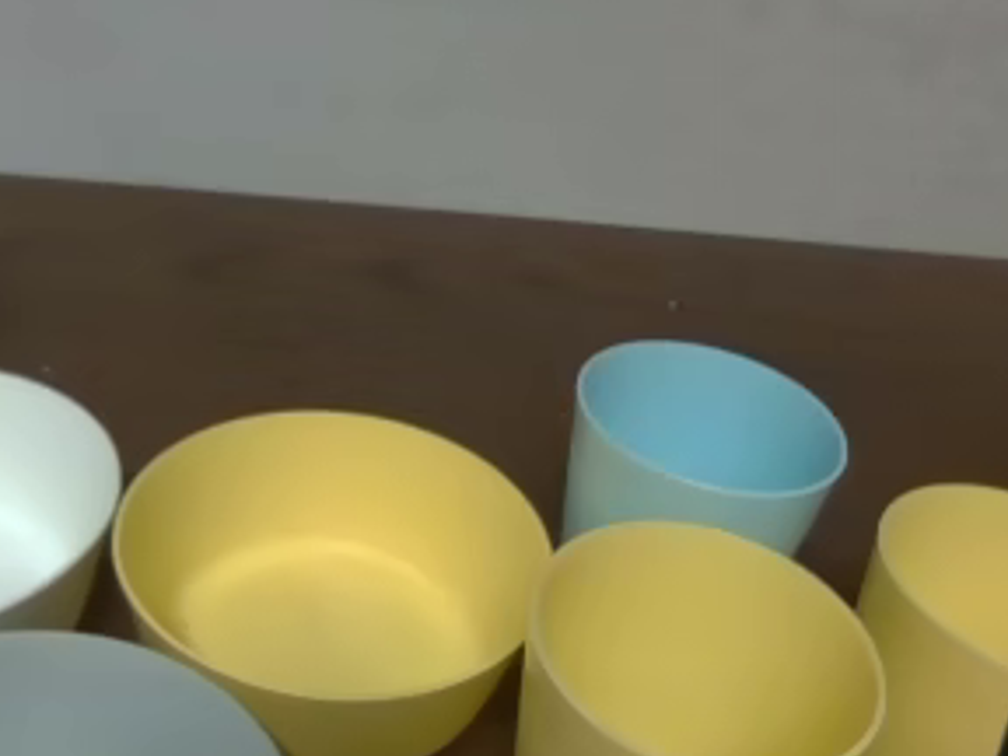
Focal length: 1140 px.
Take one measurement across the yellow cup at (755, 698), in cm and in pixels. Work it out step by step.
True span ~ 7.4 cm
Opposite edges: (524, 695), (885, 700)
Span in pixels = sqrt((885 - 524)**2 + (700 - 695)**2) = 361 px
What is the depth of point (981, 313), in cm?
61.3
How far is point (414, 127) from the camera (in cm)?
59.3
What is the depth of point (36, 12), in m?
0.544
